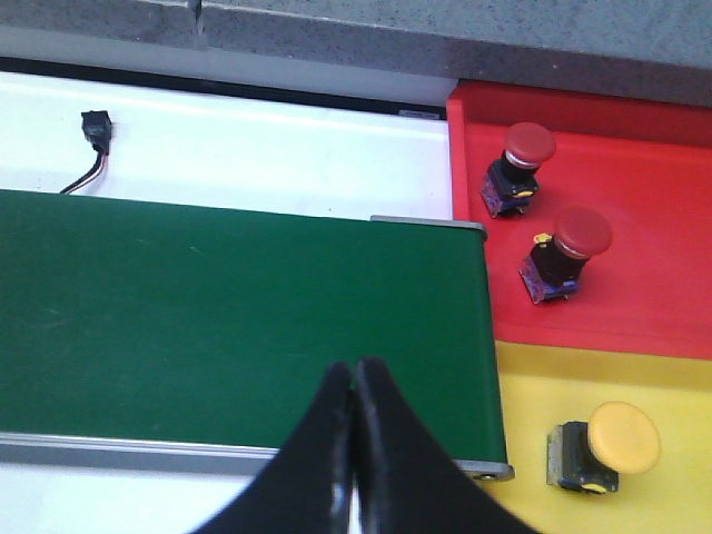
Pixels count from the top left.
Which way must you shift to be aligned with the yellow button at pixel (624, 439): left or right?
right
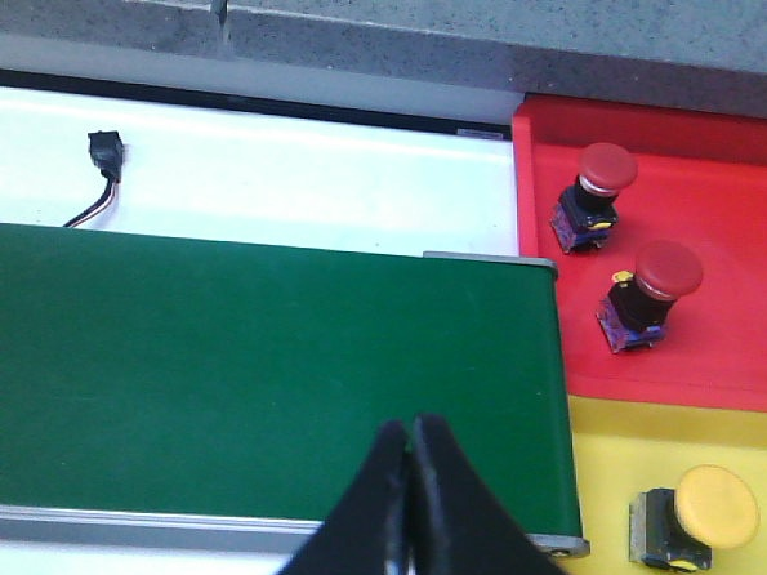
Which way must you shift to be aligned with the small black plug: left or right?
left
